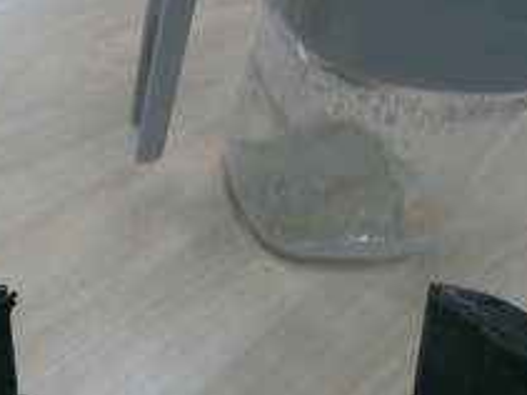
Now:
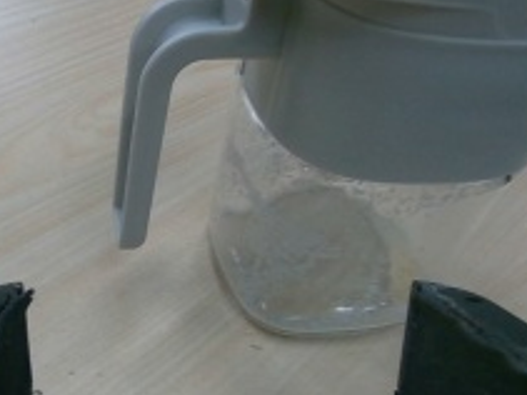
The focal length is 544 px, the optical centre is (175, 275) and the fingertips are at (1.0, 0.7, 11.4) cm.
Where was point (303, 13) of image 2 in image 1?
out of view
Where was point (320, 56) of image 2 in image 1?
out of view
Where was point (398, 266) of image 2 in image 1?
[411, 200]
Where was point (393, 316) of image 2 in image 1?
[405, 246]
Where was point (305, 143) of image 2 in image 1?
[334, 41]
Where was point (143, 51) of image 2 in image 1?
out of view
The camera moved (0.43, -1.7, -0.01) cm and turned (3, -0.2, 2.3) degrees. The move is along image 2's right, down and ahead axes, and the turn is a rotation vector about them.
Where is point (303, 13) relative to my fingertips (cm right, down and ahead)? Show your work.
Same point in image 1: out of view, so can't triangulate
Depth by eye ≈ 12.0 cm
Right of the camera = (x − centre x) × depth ÷ focal length = (303 − 175) × 12.0 ÷ 544 = 2.8 cm
Down from the camera = (y − centre y) × depth ÷ focal length = (13 − 275) × 12.0 ÷ 544 = -5.8 cm
Offset = (right, down, depth) − fingertips = (2.8, -5.8, 12.0) − (1.0, 0.7, 11.4) = (1.8, -6.5, 0.6) cm
Between the fingers? no
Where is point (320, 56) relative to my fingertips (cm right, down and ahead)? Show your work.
Same point in image 1: out of view, so can't triangulate
Depth by eye ≈ 12.3 cm
Right of the camera = (x − centre x) × depth ÷ focal length = (320 − 175) × 12.3 ÷ 544 = 3.3 cm
Down from the camera = (y − centre y) × depth ÷ focal length = (56 − 275) × 12.3 ÷ 544 = -5.0 cm
Offset = (right, down, depth) − fingertips = (3.3, -5.0, 12.3) − (1.0, 0.7, 11.4) = (2.3, -5.7, 0.9) cm
Between the fingers? no
